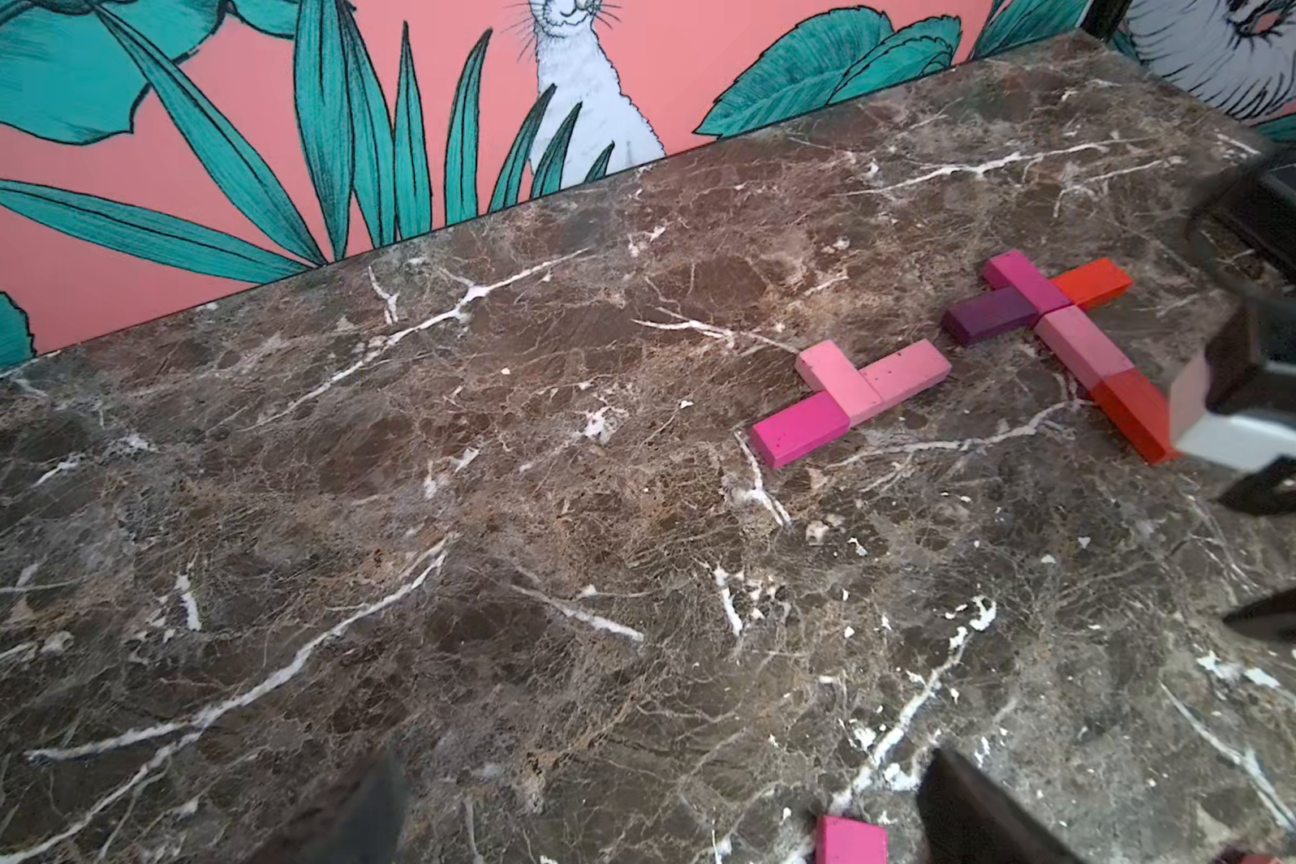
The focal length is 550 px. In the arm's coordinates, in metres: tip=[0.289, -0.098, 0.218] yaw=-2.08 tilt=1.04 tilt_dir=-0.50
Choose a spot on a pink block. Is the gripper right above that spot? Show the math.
Pink block: at (853, 844)
Where the gripper would land: (669, 820)
Gap right in the picture ≈ 0.084 m
Gap up in the picture ≈ -0.011 m
Picture right, in the arm's axes = (cos(yaw), sin(yaw)) = (cos(-2.08), sin(-2.08)) = (-0.487, -0.873)
Picture up, in the arm's axes = (-sin(yaw), cos(yaw)) = (0.873, -0.487)
Move = gap right × picture right + gap up × picture up = 0.084 × (-0.487, -0.873) + (-0.011) × (0.873, -0.487) = (-0.051, -0.068) m
Target = tip + move = (0.289, -0.098) + (-0.051, -0.068) = (0.238, -0.166) m
Length of the move = √((-0.051)² + (-0.068)²) = 0.085 m
Lined up (within 0.02 m)? 0.085 ≥ 0.02, so no
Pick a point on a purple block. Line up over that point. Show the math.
Purple block: at (999, 311)
Where the gripper would land: (669, 820)
Gap right in the picture ≈ 0.253 m
Gap up in the picture ≈ 0.305 m
Picture right, in the arm's axes = (cos(yaw), sin(yaw)) = (cos(-2.08), sin(-2.08)) = (-0.487, -0.873)
Picture up, in the arm's axes = (-sin(yaw), cos(yaw)) = (0.873, -0.487)
Move = gap right × picture right + gap up × picture up = 0.253 × (-0.487, -0.873) + 0.305 × (0.873, -0.487) = (0.143, -0.369) m
Target = tip + move = (0.289, -0.098) + (0.143, -0.369) = (0.432, -0.467) m
Length of the move = √(0.143² + (-0.369)²) = 0.396 m
Lined up to begin with (within 0.02 m)? 0.396 ≥ 0.02, so no
